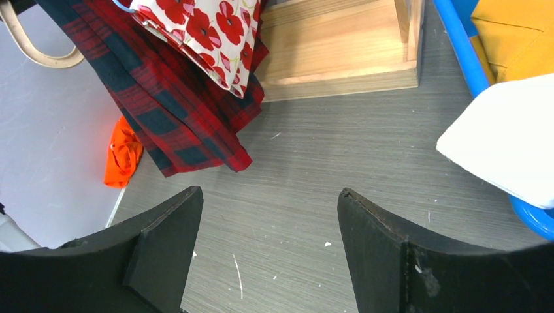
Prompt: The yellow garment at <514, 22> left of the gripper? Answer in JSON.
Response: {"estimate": false}

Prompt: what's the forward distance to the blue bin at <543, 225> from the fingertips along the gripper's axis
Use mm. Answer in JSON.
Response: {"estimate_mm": 29}

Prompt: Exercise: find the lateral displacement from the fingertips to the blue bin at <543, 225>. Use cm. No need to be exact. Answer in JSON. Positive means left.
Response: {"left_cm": -24}

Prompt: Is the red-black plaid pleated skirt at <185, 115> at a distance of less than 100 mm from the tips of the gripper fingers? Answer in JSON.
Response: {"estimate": false}

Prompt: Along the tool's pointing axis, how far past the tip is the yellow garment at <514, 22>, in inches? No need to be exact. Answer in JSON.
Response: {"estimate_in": 9}

